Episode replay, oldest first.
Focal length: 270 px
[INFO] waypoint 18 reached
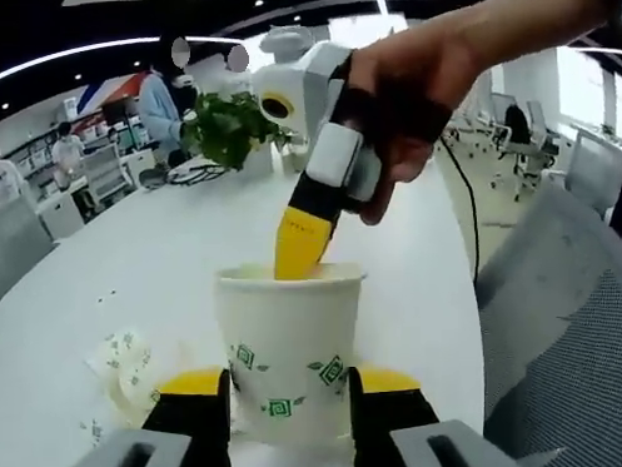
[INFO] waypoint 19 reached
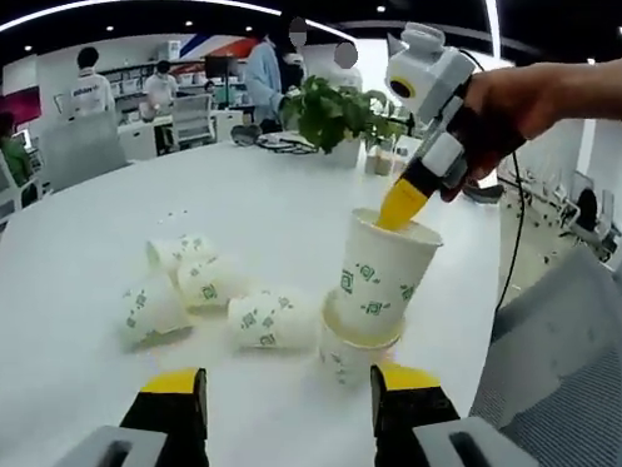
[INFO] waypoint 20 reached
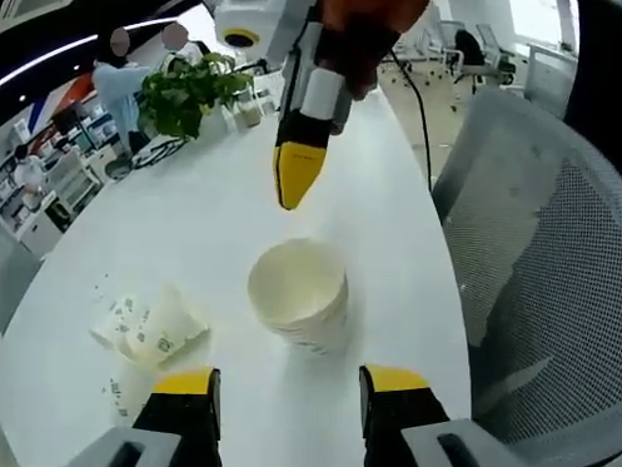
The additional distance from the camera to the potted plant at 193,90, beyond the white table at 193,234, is 19.1 cm.
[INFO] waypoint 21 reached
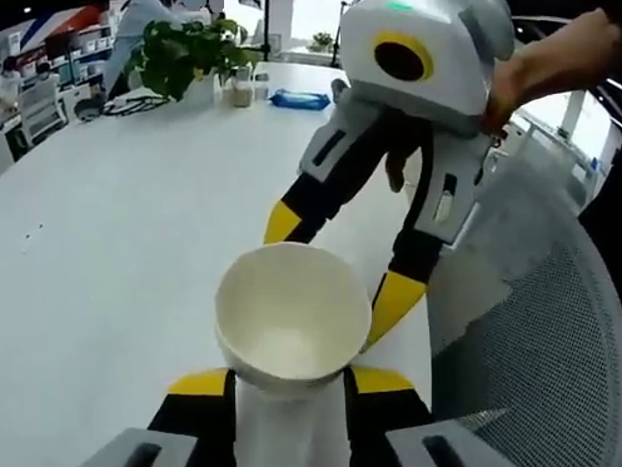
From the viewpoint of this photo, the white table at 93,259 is 25.5 cm away.
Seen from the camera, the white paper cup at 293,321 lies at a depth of 14.9 cm.
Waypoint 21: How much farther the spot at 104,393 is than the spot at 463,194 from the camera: 2.9 cm.
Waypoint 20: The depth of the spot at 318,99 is 15.4 cm.
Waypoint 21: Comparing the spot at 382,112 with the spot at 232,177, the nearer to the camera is the spot at 382,112.
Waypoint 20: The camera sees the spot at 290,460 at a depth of 16.7 cm.
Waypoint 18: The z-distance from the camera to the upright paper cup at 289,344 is 9.3 cm.
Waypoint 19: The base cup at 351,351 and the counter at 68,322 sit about 36.6 cm from each other.
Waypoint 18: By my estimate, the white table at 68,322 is 32.3 cm from the camera.
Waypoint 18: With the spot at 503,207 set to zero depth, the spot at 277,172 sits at -116.8 cm.
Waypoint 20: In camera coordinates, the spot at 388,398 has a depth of 7.6 cm.
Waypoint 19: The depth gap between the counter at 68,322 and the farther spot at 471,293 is 13.7 cm.
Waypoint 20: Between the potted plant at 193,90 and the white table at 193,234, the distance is 47.6 cm.
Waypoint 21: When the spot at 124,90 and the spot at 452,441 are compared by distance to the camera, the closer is the spot at 452,441.
